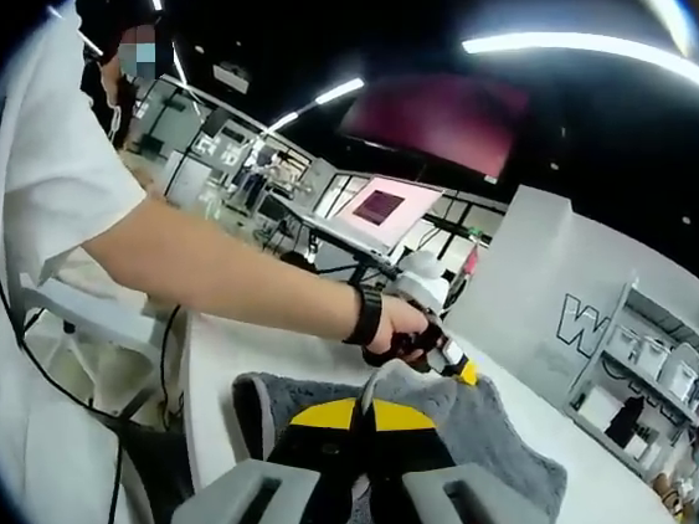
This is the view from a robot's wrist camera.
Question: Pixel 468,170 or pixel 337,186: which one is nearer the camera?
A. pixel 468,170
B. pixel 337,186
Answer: A

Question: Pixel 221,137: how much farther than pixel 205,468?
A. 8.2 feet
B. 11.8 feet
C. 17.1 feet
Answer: C

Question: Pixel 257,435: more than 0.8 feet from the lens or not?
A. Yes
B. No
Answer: B

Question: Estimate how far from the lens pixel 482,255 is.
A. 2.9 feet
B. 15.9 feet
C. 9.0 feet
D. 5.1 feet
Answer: C

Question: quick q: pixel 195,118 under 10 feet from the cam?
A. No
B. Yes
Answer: A

